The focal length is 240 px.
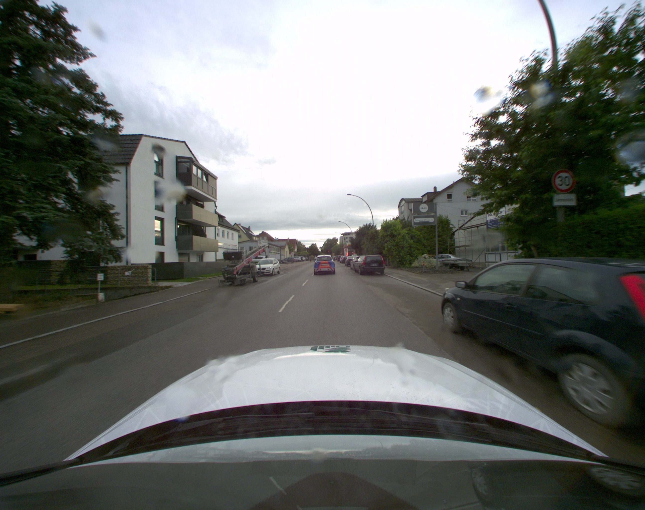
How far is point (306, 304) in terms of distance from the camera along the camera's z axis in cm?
734

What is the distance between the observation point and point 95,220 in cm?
981

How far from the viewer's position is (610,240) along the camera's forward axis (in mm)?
5000

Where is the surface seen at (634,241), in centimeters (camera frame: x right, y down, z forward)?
(584, -23, 459)

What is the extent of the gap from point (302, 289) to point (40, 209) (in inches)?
338

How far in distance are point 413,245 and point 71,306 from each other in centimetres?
2245

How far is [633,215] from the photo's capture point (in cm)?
461

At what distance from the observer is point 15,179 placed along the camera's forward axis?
699cm

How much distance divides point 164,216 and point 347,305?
20.0 meters

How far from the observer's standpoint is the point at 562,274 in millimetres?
2726

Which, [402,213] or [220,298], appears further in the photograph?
[402,213]

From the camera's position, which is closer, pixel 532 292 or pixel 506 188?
pixel 532 292

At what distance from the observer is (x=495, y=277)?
357 cm

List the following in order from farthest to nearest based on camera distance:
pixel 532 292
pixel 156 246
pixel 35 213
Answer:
pixel 156 246
pixel 35 213
pixel 532 292

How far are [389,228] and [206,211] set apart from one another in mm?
18398

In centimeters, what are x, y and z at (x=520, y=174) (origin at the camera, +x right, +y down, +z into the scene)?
(489, -196, 610)

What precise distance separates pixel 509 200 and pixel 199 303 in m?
10.8

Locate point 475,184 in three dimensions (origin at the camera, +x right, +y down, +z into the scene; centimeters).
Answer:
(457, -209, 741)

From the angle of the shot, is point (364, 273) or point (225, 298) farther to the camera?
point (364, 273)

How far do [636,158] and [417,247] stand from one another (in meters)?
17.0

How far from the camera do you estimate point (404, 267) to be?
71.1 ft

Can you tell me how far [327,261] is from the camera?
1847 centimetres

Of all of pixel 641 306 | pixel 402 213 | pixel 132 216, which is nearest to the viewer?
pixel 641 306
